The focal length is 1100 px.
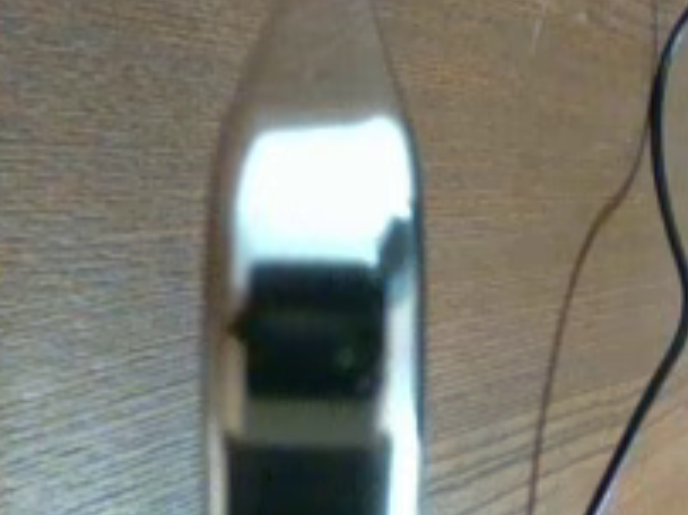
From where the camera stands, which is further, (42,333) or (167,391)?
(167,391)

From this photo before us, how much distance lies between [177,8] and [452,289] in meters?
0.138

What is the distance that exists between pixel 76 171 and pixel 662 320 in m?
0.359

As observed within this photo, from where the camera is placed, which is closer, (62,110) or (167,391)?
(62,110)

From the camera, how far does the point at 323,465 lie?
0.206ft

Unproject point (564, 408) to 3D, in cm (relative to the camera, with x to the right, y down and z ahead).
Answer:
(8.1, 5.6, 40.6)

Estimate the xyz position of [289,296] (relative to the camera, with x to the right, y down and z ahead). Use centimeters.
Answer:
(-0.3, 0.2, 6.2)

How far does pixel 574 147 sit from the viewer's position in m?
0.387

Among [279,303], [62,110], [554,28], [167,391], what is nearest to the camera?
[279,303]

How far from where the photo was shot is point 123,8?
0.652 feet

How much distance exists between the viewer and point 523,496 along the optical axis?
38.3cm

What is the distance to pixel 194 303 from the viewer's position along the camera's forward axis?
0.224 meters

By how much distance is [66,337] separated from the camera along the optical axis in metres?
0.195

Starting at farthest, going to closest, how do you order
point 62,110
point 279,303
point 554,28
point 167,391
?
point 554,28
point 167,391
point 62,110
point 279,303

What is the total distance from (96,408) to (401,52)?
12.7cm

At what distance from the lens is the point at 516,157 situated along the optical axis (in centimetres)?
34.7

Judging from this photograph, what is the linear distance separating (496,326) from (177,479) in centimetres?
15.0

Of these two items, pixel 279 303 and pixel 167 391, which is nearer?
pixel 279 303

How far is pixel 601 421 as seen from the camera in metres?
0.444

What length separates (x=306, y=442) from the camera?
6.2cm

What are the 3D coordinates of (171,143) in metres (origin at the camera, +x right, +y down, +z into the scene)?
(-0.034, -0.022, 0.213)
